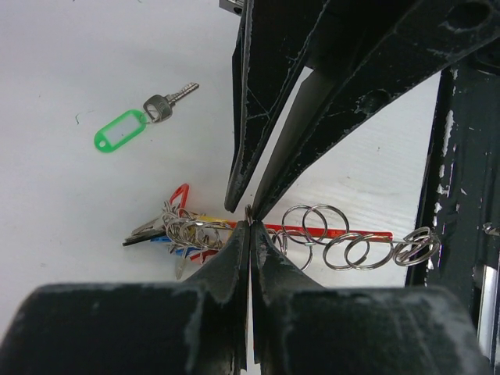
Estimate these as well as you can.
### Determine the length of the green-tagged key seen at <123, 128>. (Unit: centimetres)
4.9

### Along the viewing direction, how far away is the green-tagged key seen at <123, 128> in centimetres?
26.3

